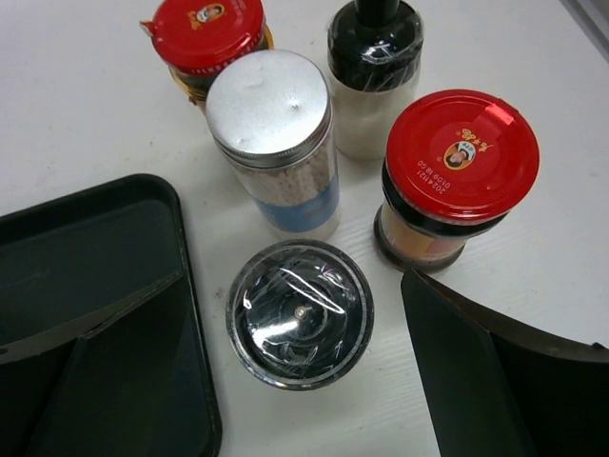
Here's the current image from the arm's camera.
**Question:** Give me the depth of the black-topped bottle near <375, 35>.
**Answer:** 8.3 inches.

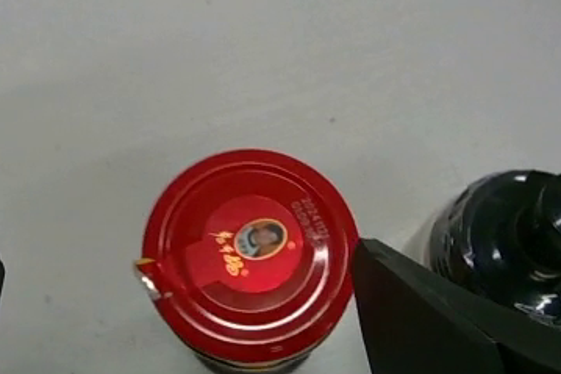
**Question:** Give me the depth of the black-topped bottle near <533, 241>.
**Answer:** 7.2 inches.

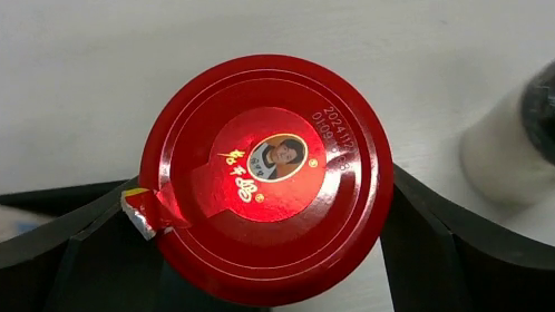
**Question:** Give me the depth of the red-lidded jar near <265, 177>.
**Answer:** 4.5 inches.

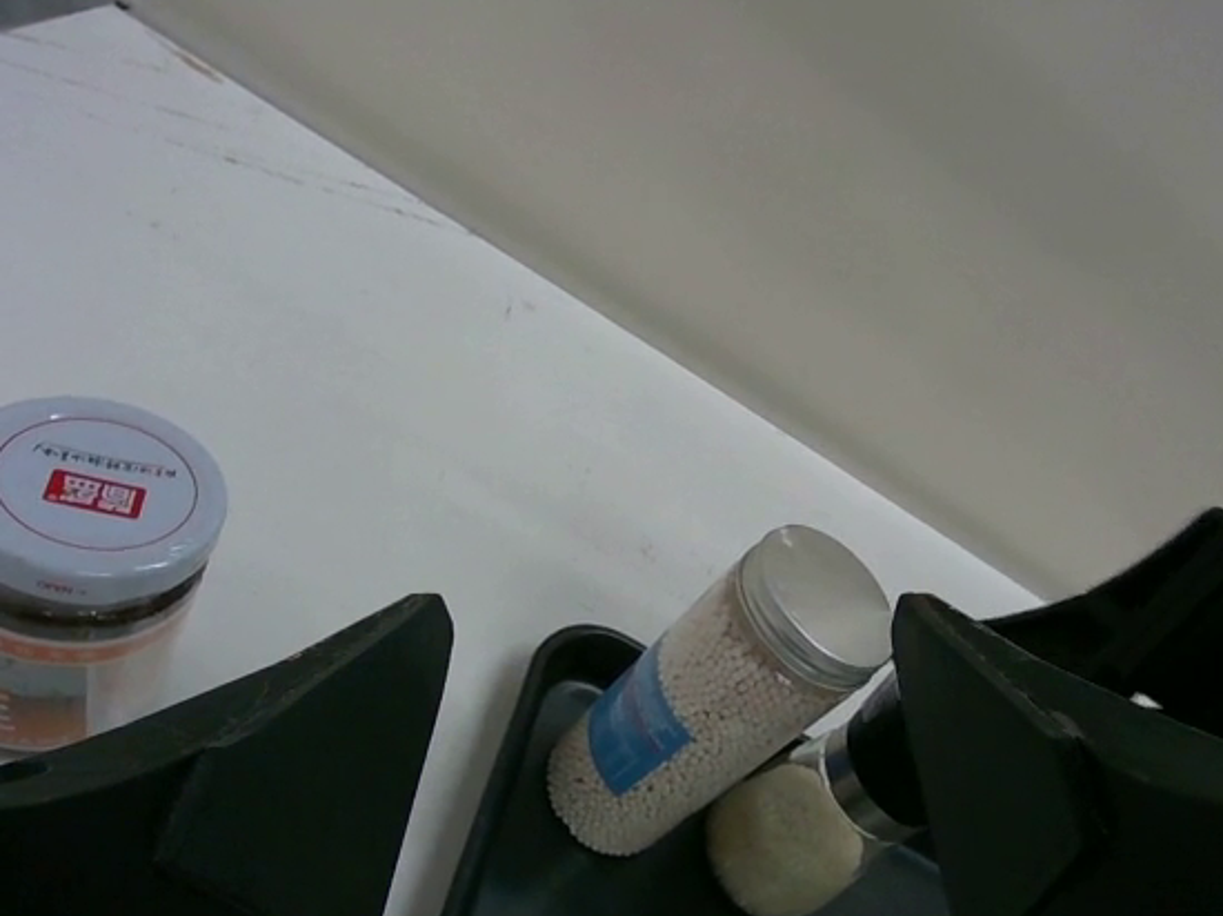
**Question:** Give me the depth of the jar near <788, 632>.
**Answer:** 10.4 inches.

